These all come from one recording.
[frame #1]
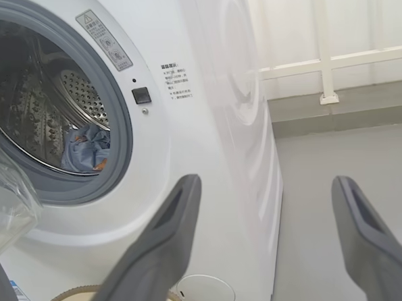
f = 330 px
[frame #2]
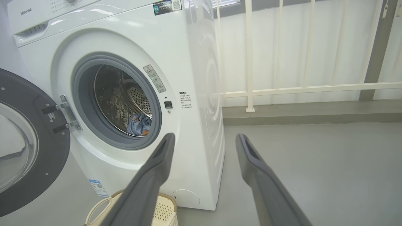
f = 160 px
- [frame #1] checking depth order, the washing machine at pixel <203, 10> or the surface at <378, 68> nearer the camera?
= washing machine at pixel <203, 10>
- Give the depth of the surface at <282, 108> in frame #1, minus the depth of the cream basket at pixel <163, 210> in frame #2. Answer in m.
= 0.633
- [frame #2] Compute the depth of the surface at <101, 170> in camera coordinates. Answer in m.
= 0.614
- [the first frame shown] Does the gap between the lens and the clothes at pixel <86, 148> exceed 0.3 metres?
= Yes.
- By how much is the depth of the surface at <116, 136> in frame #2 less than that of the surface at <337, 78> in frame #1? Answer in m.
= 0.562
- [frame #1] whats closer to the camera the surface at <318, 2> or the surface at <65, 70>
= surface at <65, 70>
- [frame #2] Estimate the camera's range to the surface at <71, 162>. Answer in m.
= 1.020
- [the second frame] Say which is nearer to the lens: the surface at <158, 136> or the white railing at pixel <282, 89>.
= surface at <158, 136>
